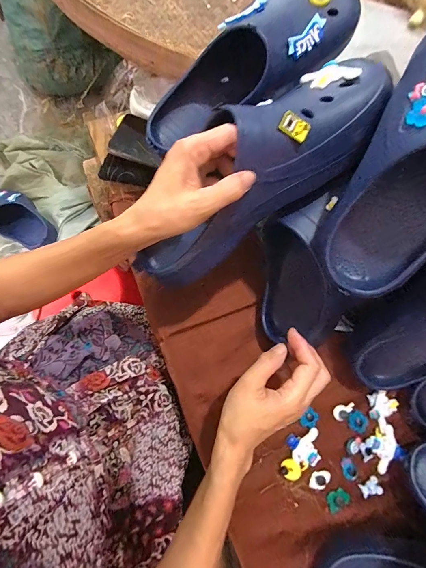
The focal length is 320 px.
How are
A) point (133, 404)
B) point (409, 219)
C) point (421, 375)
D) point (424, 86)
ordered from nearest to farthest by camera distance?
point (424, 86), point (409, 219), point (421, 375), point (133, 404)

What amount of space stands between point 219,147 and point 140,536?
508 mm

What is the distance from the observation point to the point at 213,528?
0.315m

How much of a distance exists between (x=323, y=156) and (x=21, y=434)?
0.360 meters

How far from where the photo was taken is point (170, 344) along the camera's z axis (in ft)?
1.487

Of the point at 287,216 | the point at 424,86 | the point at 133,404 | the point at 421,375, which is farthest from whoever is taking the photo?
the point at 133,404

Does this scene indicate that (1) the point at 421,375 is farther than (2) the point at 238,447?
Yes

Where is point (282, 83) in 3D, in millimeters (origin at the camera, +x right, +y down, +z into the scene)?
(75, -221, 339)

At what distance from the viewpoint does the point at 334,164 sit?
0.994 ft

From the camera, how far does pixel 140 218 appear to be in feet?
0.861

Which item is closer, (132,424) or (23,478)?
(23,478)

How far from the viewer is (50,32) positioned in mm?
1067

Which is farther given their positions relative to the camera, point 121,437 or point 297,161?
point 121,437

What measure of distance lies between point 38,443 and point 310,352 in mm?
267

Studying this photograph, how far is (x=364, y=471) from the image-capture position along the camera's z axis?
42.9 centimetres

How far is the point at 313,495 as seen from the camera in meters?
0.419

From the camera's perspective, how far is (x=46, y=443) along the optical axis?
294 millimetres

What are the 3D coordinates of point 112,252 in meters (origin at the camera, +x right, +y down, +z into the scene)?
(-0.097, -0.031, 0.300)

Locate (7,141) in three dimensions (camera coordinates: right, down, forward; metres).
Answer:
(-0.688, -0.479, 1.019)

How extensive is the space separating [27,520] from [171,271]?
0.225 metres

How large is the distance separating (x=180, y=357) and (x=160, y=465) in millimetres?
170

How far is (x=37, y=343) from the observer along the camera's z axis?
0.459 meters

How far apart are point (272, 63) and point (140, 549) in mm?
619
